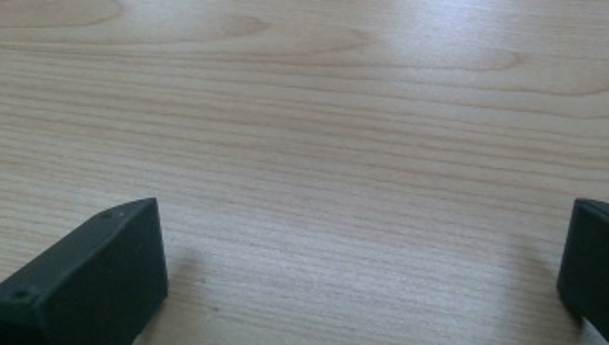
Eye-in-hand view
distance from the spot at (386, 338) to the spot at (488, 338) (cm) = 2.3
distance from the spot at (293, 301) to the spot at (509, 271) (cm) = 5.3
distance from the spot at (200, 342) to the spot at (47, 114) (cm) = 8.5
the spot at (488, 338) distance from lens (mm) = 88
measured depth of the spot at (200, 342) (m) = 0.092
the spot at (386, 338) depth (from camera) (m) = 0.090
